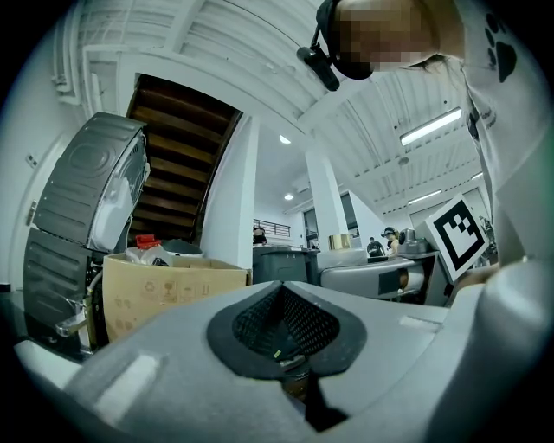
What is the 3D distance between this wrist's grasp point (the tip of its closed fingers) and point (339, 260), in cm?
6.4

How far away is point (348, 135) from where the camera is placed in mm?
1660

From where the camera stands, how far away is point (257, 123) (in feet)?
4.023

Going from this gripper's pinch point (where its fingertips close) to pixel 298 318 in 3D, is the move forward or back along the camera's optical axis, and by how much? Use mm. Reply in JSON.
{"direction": "back", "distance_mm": 32}

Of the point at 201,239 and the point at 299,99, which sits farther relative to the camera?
the point at 201,239

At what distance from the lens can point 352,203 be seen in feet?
18.829

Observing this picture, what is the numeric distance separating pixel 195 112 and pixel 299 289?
1831 mm

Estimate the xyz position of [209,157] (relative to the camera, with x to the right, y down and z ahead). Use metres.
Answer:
(-0.890, -0.786, 1.464)

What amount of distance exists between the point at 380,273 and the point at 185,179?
2084 millimetres

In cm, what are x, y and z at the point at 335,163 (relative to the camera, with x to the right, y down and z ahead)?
(94.3, -92.6, 198.7)

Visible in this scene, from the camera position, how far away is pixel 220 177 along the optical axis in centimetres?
178.0

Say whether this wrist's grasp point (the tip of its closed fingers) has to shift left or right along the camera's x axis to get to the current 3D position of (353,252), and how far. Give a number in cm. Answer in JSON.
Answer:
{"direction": "right", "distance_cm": 7.5}

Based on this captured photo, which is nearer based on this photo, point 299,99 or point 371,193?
point 299,99

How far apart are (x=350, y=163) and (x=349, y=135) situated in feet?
2.285

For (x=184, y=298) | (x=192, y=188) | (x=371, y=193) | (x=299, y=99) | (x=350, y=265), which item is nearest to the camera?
(x=350, y=265)

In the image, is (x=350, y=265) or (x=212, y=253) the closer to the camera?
(x=350, y=265)

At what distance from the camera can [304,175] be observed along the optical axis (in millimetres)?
5333

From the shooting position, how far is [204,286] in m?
0.375

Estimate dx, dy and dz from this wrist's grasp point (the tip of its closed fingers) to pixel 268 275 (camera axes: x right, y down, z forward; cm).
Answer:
(-8.3, 36.5, 81.4)

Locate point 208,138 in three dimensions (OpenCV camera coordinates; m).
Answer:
(-0.827, -0.955, 1.278)

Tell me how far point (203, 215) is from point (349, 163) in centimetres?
296.9

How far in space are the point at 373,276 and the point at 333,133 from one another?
2.181 metres

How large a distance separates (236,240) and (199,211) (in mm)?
1433

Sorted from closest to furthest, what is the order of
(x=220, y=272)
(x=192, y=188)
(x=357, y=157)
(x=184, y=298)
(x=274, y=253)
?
(x=184, y=298)
(x=220, y=272)
(x=274, y=253)
(x=192, y=188)
(x=357, y=157)

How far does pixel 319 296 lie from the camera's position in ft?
0.251

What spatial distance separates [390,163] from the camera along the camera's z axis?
201.9 cm

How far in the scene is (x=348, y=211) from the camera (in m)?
5.785
